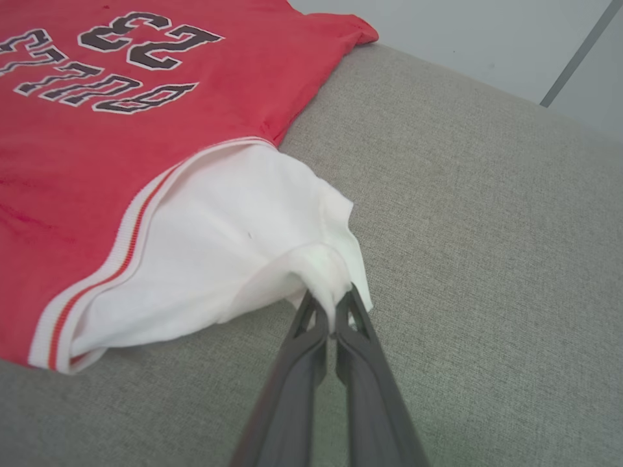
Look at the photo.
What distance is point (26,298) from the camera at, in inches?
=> 5.1 inches.
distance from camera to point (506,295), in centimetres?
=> 18.6 centimetres.
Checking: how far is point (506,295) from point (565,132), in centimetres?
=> 23.6 centimetres.
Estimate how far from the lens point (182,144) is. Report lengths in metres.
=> 0.186 metres.
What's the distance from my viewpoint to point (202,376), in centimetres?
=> 15.2 centimetres.
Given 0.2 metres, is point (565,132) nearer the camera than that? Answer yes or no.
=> No.
